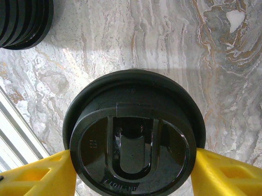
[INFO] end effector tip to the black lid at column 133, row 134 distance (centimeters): 2.1
